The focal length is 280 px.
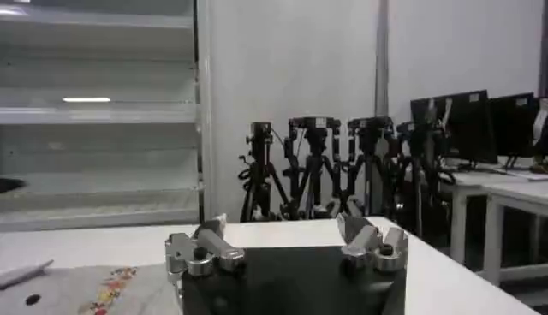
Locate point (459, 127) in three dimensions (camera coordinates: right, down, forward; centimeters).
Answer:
(94.6, -18.6, 146.3)

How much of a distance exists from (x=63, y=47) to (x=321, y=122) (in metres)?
1.213

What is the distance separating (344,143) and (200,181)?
3.306ft

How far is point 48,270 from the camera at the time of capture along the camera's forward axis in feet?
1.438

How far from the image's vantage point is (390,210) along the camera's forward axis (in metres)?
1.242

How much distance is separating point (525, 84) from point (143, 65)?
8.180 ft

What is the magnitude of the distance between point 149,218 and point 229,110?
80.9 centimetres

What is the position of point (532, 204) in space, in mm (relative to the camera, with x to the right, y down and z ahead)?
(883, 143, 973)

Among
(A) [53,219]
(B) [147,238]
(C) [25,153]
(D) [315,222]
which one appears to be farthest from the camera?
(C) [25,153]

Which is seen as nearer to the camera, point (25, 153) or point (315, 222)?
point (315, 222)

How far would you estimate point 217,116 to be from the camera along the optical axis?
1.613 meters

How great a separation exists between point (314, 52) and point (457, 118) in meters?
0.879

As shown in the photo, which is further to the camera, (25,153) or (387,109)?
(387,109)

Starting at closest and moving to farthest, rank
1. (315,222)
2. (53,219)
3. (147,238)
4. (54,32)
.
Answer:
(147,238), (315,222), (53,219), (54,32)

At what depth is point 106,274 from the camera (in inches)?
16.60

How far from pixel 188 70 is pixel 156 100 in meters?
0.221

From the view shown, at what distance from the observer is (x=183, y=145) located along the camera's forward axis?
1404 mm

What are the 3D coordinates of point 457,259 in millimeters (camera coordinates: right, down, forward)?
(857, 460, 1335)

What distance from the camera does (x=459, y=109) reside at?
143.7cm

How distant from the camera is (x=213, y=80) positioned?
159.3cm

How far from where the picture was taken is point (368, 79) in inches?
71.37

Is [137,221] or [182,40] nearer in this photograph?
[137,221]

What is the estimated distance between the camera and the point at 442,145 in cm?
133.8
